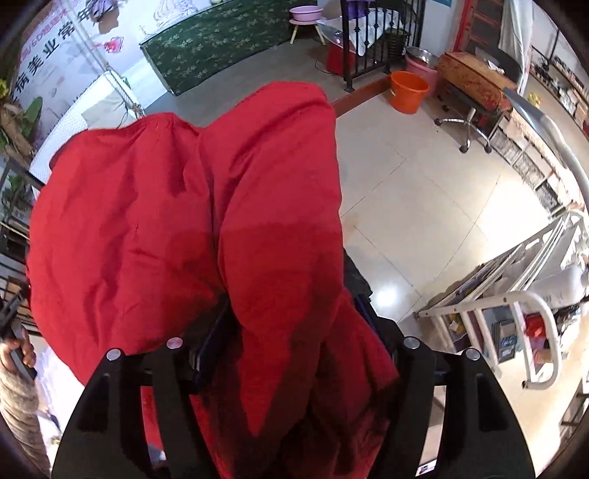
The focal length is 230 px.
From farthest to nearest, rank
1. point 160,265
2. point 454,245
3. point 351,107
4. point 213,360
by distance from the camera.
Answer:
1. point 351,107
2. point 454,245
3. point 160,265
4. point 213,360

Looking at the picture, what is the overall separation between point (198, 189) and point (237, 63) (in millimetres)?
2620

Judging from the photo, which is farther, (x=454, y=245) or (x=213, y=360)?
(x=454, y=245)

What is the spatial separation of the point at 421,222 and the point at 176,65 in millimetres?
2500

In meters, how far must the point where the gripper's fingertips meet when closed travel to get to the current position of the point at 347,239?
1.02

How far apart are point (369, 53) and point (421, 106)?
0.61m

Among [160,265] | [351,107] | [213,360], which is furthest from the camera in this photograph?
[351,107]

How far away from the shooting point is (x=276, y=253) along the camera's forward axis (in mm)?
95

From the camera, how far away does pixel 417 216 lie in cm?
109.9

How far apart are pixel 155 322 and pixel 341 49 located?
191.6 cm

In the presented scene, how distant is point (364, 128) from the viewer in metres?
1.36

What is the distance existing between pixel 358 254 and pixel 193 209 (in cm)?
103.9

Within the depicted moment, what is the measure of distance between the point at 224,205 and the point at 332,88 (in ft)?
5.78

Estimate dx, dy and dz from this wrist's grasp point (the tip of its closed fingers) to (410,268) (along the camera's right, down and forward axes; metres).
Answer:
(0.586, 0.116, 0.893)

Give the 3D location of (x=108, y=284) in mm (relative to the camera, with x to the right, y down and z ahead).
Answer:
(-130, 32, 116)

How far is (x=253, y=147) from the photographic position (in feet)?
0.37

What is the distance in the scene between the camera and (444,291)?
949mm

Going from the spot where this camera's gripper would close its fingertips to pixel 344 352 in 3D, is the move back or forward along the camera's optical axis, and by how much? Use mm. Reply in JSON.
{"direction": "back", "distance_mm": 53}

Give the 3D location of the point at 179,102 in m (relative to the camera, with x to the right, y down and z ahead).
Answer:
(-1.134, -1.338, 1.717)

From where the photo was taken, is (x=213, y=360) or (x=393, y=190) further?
(x=393, y=190)

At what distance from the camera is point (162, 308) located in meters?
0.10

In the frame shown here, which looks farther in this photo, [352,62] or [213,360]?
[352,62]

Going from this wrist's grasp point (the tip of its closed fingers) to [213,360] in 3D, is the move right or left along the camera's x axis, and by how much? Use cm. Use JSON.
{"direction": "left", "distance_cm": 3.3}

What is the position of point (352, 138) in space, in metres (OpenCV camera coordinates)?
(0.379, -0.652, 1.333)

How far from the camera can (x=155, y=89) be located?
1831 mm

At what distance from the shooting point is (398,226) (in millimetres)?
1098

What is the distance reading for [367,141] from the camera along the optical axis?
4.301 feet
